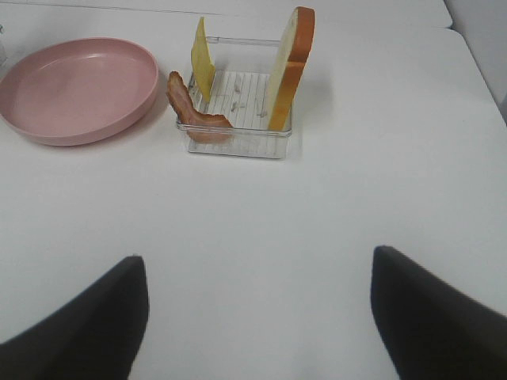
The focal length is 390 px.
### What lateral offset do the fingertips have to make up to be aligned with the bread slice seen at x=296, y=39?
right 5.2 cm

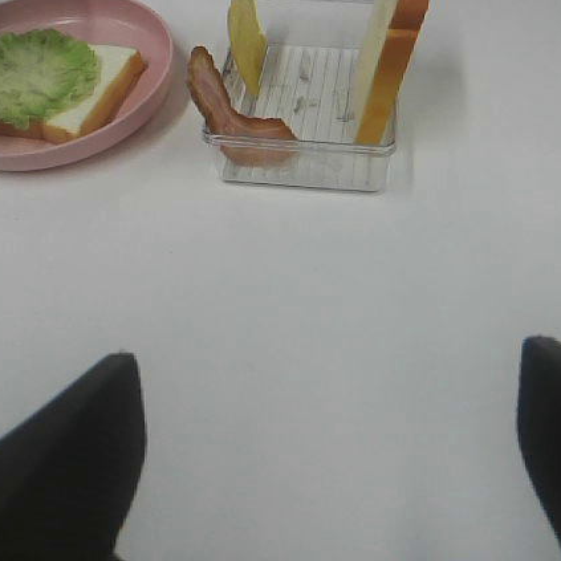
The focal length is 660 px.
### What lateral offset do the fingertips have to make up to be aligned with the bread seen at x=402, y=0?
right 5.8 cm

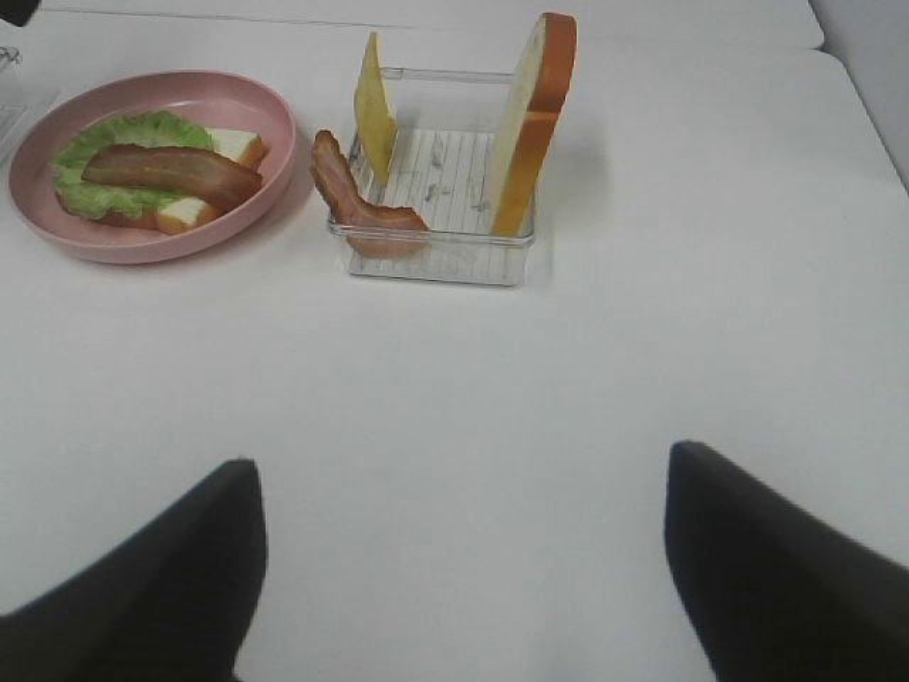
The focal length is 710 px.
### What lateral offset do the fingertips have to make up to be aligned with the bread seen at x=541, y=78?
right 5.8 cm

